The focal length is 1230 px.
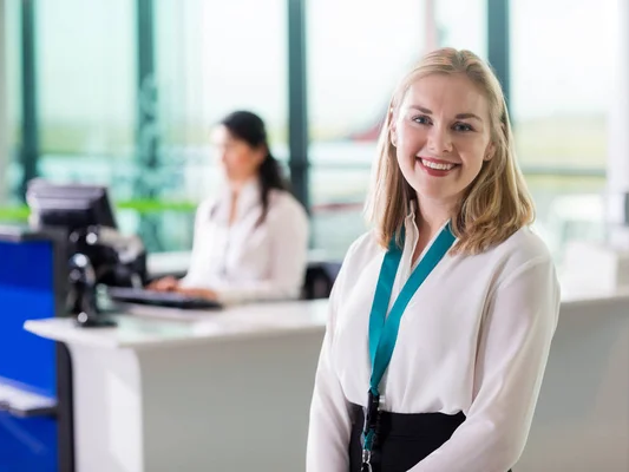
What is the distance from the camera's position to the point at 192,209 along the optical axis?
909cm

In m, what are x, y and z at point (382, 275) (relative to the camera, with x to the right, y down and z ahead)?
(0.13, 0.07, 2.28)

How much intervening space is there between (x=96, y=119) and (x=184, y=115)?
0.66 m

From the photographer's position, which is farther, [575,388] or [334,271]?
[334,271]

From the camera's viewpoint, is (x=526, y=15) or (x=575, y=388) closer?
(x=575, y=388)

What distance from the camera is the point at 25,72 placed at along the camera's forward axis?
9110 millimetres

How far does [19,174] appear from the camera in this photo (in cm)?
914

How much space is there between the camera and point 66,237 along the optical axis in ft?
12.6

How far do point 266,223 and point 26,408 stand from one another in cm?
157

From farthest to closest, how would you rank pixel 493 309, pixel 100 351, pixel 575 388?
pixel 575 388 → pixel 100 351 → pixel 493 309

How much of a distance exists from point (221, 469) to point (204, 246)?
172 cm

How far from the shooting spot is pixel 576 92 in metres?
6.76

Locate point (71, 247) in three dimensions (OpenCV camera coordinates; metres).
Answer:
(-0.89, 0.04, 4.51)

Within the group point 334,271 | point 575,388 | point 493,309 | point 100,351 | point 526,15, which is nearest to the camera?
point 493,309

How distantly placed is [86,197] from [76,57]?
4809 mm

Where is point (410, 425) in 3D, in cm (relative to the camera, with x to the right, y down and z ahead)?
(17, 34, 221)

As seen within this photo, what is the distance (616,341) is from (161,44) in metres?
5.20

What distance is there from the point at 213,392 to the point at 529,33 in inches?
149

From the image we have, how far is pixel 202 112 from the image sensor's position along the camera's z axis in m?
9.12

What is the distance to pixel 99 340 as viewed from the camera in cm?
347

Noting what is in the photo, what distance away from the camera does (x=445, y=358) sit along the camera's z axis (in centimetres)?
216

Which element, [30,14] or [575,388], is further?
[30,14]

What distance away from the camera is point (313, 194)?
28.8 ft
